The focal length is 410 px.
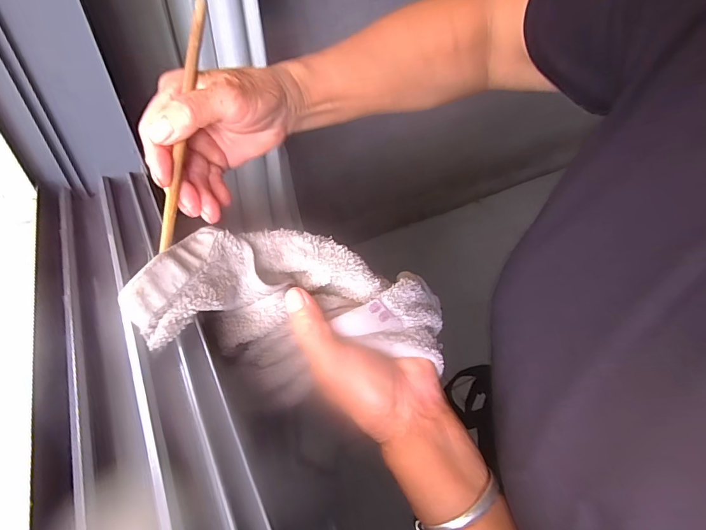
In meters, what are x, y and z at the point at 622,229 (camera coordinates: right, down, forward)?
(0.127, -0.017, 0.195)

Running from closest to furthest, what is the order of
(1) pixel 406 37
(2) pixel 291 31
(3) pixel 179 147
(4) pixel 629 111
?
(4) pixel 629 111
(3) pixel 179 147
(1) pixel 406 37
(2) pixel 291 31

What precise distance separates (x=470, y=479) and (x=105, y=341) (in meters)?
0.362

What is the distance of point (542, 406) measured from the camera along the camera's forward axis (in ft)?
0.716

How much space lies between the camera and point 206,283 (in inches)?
10.15

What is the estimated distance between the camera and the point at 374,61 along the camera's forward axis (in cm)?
32.3

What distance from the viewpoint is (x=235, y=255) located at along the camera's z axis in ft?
0.893

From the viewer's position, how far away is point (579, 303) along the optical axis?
21.0 centimetres

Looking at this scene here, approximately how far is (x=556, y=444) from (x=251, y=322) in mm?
187

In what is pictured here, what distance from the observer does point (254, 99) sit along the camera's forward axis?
0.271 m

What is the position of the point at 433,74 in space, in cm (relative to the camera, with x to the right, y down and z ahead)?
(6.5, -15.4, 33.5)

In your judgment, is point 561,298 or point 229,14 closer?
point 561,298

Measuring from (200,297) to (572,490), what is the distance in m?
0.218

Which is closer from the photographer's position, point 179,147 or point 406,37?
point 179,147

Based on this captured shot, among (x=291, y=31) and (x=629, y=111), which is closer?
(x=629, y=111)

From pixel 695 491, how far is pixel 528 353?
103 millimetres

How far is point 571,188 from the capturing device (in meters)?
0.232

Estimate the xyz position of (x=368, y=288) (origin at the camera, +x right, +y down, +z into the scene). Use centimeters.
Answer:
(1.0, 1.6, 27.4)

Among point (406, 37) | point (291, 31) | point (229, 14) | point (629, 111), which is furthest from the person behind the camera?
point (291, 31)

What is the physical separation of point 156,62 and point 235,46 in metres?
0.106

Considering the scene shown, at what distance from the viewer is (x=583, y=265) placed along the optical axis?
21.4 cm

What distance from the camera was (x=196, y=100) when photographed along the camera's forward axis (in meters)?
0.253

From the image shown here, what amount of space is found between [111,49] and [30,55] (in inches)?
8.63
